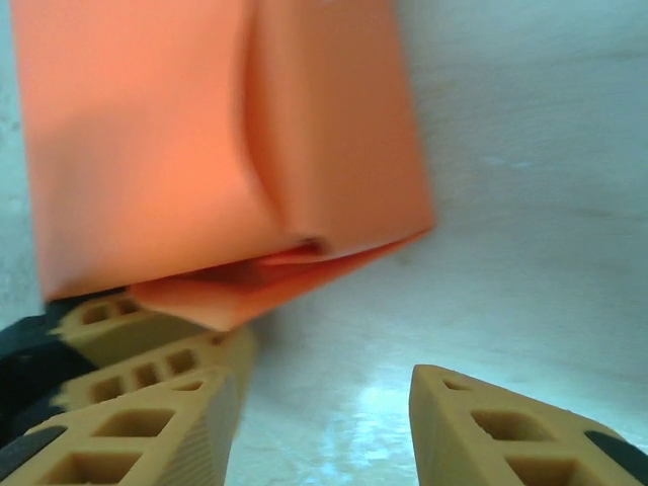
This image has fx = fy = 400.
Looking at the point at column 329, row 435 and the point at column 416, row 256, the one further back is the point at column 329, row 435.
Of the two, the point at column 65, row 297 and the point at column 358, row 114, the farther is the point at column 65, row 297.
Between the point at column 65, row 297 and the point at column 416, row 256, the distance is five inches.
